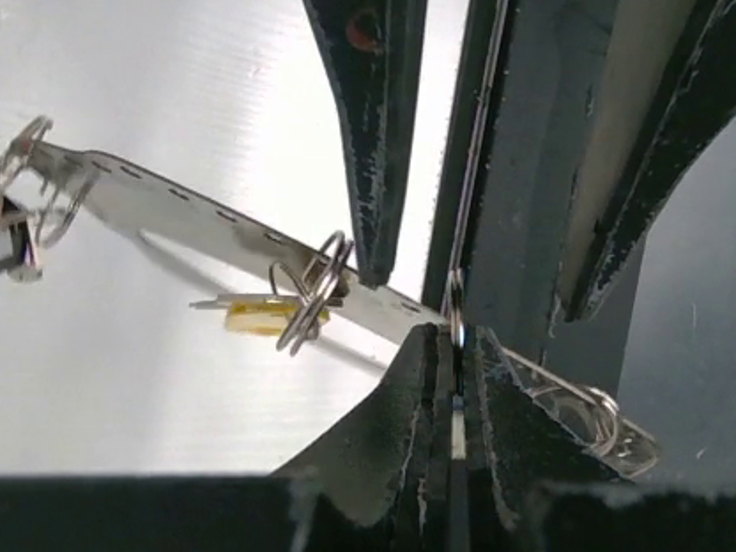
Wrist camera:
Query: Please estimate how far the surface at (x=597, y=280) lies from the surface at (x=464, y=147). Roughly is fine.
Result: 30 centimetres
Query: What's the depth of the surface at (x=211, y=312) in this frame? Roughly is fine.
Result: 36 centimetres
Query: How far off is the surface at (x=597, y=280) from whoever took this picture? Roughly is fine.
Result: 12 centimetres
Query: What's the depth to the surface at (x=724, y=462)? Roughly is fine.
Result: 54 centimetres
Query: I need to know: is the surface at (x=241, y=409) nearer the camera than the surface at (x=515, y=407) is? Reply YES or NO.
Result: NO
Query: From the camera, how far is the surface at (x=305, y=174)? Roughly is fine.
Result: 38 centimetres
